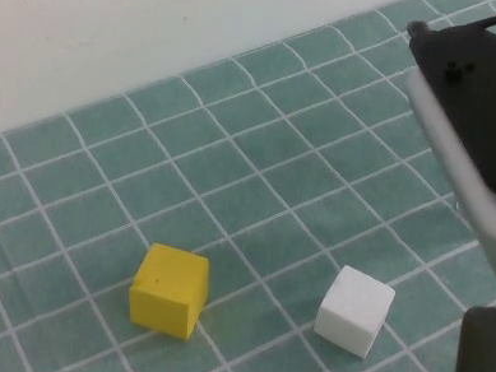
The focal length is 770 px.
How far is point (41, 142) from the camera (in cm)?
57.1
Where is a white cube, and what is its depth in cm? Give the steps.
Location: (356, 302)
Endpoints: (336, 344), (370, 276)
Size in pixels = √((370 − 336)² + (344 − 276)²) = 76 px
Physical size ≈ 4.4 cm
Depth = focal length × physical size / size in pixels = 770 × 4.4 / 76 = 44.6 cm
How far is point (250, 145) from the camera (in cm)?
57.6
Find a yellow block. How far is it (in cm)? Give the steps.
Location: (168, 289)
Endpoints: (156, 330), (182, 251)
Size in pixels = √((182 − 156)² + (330 − 251)²) = 83 px
Physical size ≈ 4.8 cm
Depth = focal length × physical size / size in pixels = 770 × 4.8 / 83 = 44.5 cm
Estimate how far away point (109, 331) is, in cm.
45.4
